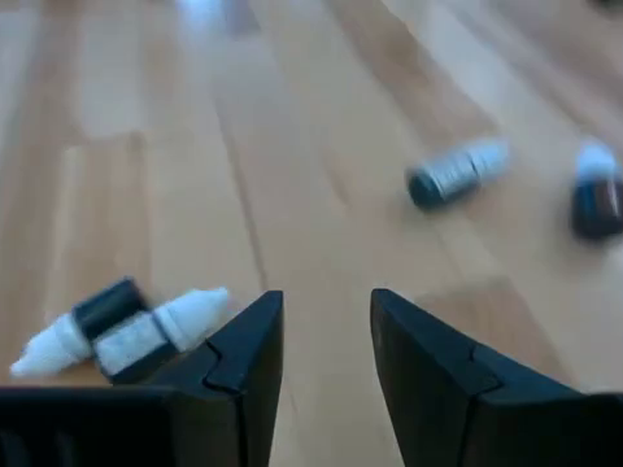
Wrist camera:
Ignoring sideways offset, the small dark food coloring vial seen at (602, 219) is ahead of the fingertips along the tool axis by 51 mm.
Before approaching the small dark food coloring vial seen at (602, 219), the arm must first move 105 mm to the right and 9 mm up.
